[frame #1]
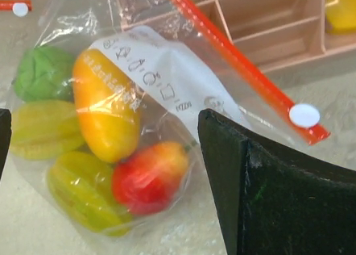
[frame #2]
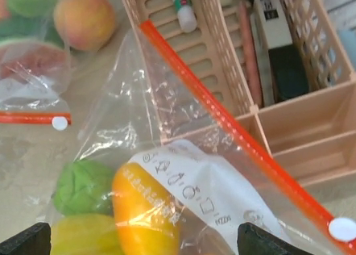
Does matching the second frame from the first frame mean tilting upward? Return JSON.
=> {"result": "yes"}
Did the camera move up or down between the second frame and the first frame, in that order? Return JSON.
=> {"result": "down"}
